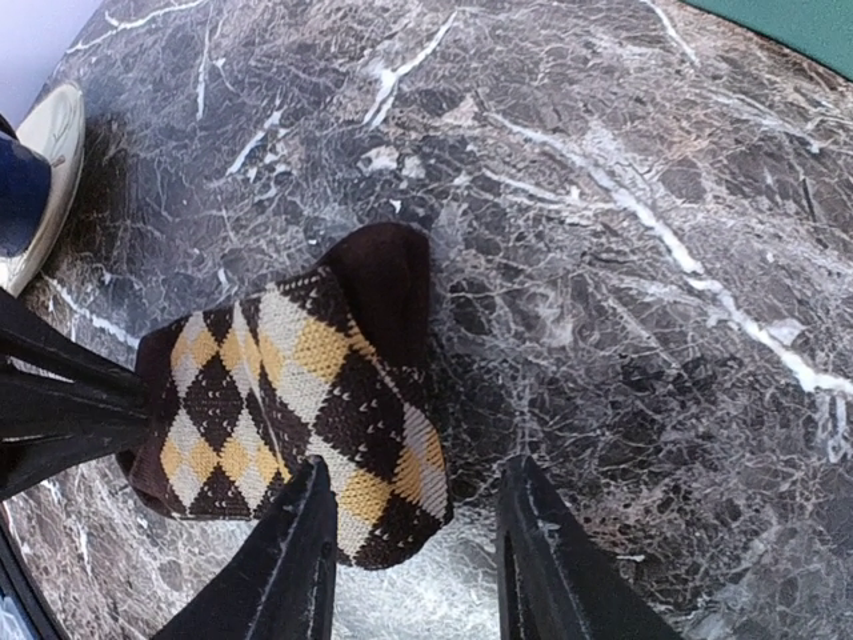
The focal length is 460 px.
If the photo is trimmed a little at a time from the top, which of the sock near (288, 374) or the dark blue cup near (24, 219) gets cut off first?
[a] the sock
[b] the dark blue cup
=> b
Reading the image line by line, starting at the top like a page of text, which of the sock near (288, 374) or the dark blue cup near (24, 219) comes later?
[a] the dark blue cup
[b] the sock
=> b
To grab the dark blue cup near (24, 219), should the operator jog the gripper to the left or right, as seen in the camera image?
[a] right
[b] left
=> b
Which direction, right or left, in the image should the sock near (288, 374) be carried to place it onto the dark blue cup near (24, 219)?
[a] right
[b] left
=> b
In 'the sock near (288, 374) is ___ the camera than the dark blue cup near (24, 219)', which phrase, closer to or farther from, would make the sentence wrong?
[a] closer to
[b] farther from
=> b
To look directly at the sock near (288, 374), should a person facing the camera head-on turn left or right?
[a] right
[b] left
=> a
